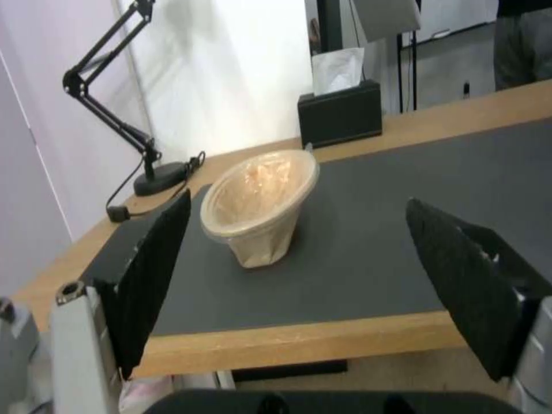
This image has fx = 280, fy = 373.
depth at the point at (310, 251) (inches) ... 14.3
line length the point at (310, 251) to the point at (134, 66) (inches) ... 30.6
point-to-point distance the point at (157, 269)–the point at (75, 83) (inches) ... 31.2
